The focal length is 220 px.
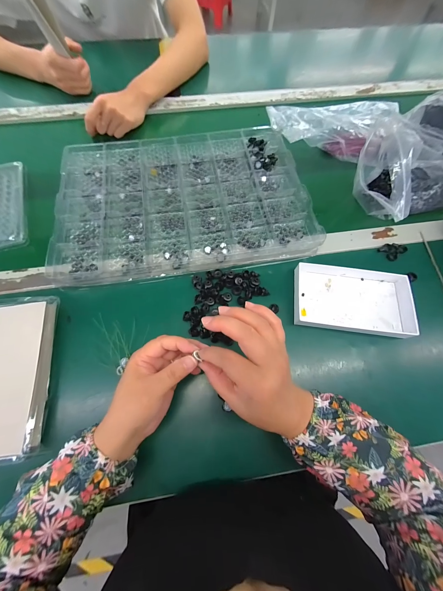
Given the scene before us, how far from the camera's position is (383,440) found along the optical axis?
23.6 cm

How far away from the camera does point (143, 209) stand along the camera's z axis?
0.400m

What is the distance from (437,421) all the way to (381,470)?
194 mm

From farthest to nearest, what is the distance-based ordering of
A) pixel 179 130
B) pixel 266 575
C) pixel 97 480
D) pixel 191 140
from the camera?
pixel 179 130 → pixel 191 140 → pixel 266 575 → pixel 97 480

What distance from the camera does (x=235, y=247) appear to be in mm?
380

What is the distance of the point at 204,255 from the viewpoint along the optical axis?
37.6 cm

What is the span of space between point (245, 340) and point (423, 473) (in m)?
0.234

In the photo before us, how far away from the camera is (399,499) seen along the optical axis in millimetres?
217

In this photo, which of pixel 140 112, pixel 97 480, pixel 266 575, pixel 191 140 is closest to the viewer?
pixel 97 480

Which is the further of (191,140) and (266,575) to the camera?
(191,140)

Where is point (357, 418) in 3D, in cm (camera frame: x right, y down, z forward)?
(14.8, 13.3, 24.0)

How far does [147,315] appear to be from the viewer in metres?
0.350

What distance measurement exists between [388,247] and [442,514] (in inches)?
14.40

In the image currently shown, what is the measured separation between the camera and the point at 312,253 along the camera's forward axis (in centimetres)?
38.2

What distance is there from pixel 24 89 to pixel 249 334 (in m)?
1.019

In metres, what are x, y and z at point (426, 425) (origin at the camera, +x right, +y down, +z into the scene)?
(0.301, 0.191, 0.325)

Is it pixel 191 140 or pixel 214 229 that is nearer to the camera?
pixel 214 229

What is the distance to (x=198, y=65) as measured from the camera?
0.575 m

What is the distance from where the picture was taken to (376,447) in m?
0.231

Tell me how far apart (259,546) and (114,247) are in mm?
499

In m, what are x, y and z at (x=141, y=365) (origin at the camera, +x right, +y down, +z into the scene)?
(-0.086, 0.074, 0.236)

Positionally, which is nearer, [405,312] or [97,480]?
[97,480]

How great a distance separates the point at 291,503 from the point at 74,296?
18.15 inches
